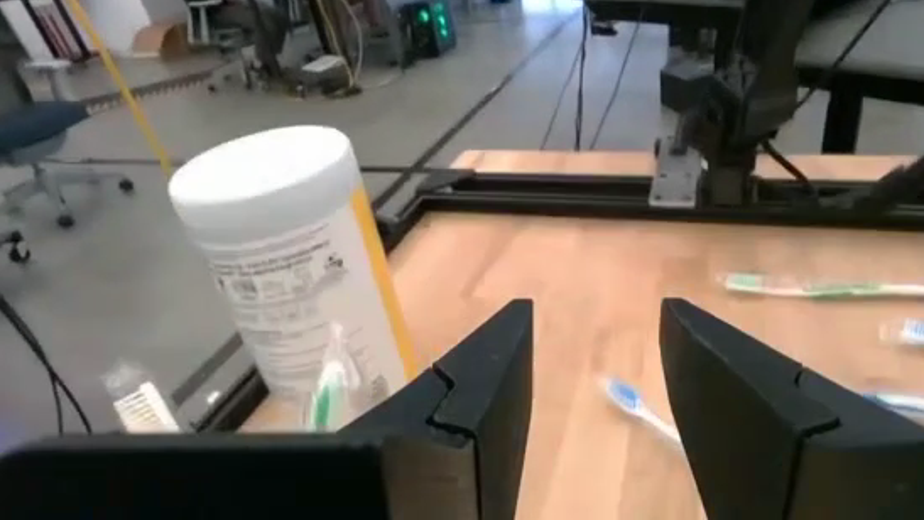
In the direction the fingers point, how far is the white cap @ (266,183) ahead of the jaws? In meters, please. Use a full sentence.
Along the gripper's pointing direction, the white cap @ (266,183) lies ahead of the fingertips by 0.192 meters.
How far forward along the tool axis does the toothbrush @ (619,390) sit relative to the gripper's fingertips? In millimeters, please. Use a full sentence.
Projected onto the approach axis, the distance from the fingertips to the toothbrush @ (619,390) comes to 244 millimeters.
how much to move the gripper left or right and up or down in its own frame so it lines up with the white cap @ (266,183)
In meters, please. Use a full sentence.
The alignment correction needed for the white cap @ (266,183) in the gripper's frame is 0.163 meters left and 0.027 meters down.
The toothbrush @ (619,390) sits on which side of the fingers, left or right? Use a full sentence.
Measured against the claw, the toothbrush @ (619,390) lies right.
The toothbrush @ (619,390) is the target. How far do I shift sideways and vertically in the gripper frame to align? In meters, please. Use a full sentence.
The alignment correction needed for the toothbrush @ (619,390) in the gripper's frame is 0.045 meters right and 0.203 meters down.
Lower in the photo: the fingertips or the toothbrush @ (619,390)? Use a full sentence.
In the photo, the toothbrush @ (619,390) appears lower than the fingertips.
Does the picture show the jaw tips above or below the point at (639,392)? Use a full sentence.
The jaw tips appear above the point at (639,392) in the picture.
